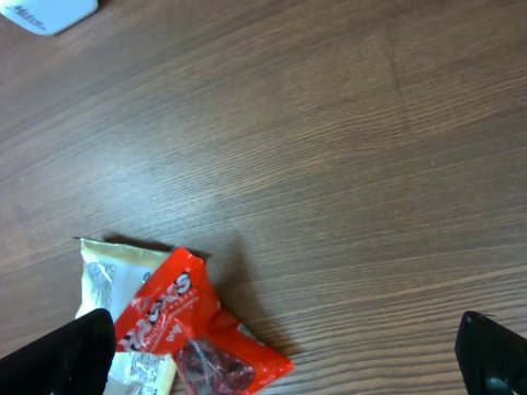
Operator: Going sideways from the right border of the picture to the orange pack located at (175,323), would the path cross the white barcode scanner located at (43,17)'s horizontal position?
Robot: no
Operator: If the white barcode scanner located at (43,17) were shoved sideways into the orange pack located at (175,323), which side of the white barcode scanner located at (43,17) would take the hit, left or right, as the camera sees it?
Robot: right
